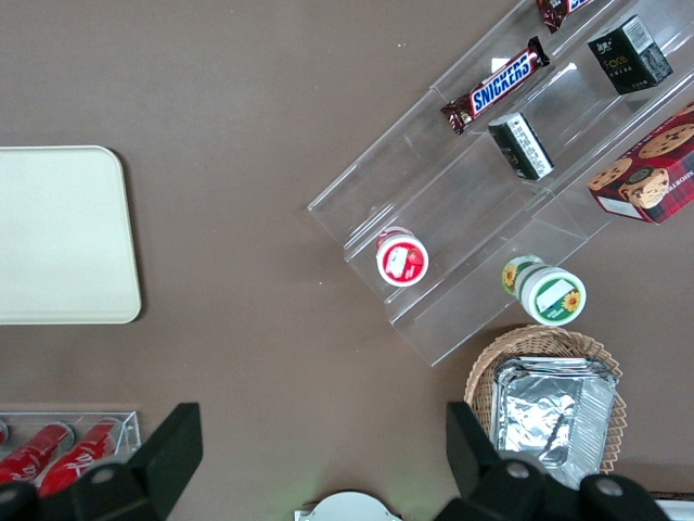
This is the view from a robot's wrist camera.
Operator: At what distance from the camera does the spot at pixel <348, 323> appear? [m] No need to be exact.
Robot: 0.63
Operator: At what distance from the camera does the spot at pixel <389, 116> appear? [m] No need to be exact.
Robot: 0.56
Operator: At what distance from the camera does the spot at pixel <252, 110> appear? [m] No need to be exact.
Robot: 0.56
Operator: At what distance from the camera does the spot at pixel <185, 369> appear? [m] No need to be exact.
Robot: 0.66
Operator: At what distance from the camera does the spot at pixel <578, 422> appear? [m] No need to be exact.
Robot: 0.58
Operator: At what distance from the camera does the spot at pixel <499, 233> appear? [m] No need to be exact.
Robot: 0.59
